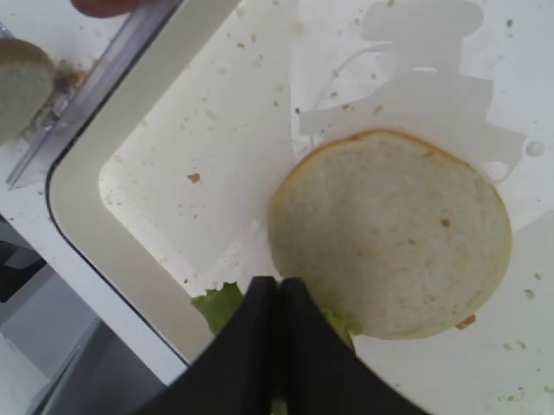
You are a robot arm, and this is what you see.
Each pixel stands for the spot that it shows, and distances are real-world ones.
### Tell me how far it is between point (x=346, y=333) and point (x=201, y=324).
approx. 8.9cm

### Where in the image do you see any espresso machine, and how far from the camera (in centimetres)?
not visible

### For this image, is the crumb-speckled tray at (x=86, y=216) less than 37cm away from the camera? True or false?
true

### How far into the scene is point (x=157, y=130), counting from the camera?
approx. 20.1cm

